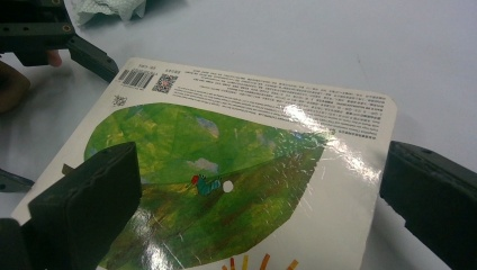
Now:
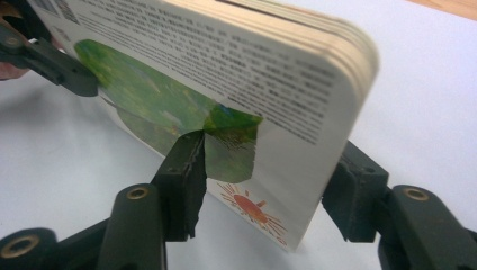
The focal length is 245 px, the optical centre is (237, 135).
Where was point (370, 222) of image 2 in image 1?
on the gripper
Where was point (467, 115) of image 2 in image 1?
out of view
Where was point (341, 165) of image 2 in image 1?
on the gripper
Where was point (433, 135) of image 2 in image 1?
out of view
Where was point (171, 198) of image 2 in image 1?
on the gripper
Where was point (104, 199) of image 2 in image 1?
hidden
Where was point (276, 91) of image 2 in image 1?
moved
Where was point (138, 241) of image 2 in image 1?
on the gripper
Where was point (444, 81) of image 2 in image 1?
out of view
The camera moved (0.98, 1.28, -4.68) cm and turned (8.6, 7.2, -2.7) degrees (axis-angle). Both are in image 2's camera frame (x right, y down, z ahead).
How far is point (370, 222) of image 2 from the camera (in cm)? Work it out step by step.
Match in image 1: it moves with the camera, so can't triangulate
Depth ≈ 7.4 cm
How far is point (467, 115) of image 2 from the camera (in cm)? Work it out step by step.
Match in image 1: out of view, so can't triangulate
Depth ≈ 17.8 cm
